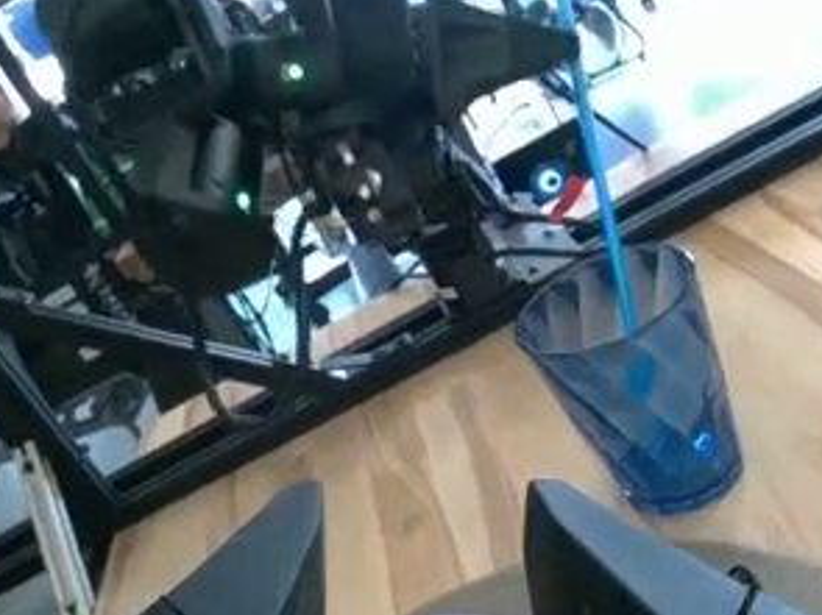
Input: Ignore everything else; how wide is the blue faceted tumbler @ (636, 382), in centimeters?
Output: 7.2cm
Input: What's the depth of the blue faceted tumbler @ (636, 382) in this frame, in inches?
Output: 16.0in
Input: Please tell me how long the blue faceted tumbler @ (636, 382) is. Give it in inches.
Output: 5.1in
